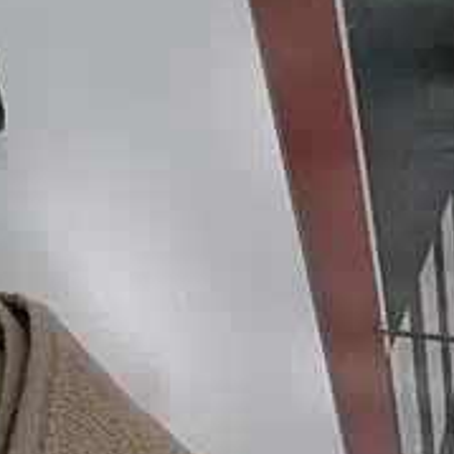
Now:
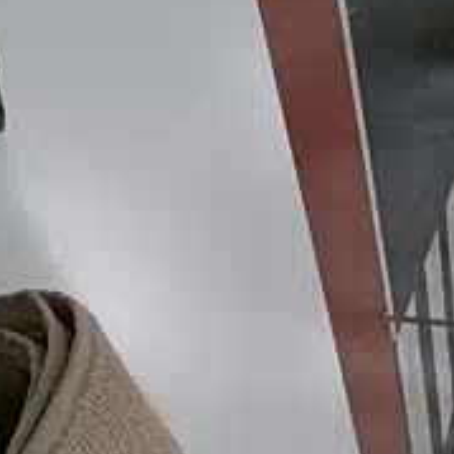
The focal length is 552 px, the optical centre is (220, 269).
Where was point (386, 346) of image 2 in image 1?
[380, 358]
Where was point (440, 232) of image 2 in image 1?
[435, 245]
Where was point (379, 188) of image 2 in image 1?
[375, 202]
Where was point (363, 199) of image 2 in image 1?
[360, 212]
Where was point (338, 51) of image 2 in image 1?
[337, 66]
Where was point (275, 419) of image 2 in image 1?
[265, 443]
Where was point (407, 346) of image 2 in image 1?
[400, 359]
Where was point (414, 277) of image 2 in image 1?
[409, 290]
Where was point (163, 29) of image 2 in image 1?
[160, 58]
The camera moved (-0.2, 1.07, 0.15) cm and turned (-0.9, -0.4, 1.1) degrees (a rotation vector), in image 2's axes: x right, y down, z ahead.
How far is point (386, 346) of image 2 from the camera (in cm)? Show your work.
Same point in image 1: (380, 358)
Lens distortion: small
Corrected for the turn = (380, 358) rotated by (0.9, 0.4, -1.1) degrees = (385, 346)
Shift in x = 385 - 386 = -1 px, too small to triangulate
Estimated depth ≈ 367.7 cm
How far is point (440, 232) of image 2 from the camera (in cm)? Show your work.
Same point in image 1: (435, 245)
Lens distortion: small
Corrected for the turn = (435, 245) rotated by (0.9, 0.4, -1.1) degrees = (439, 232)
Shift in x = 439 - 440 = -1 px, too small to triangulate
Estimated depth ≈ 486.5 cm
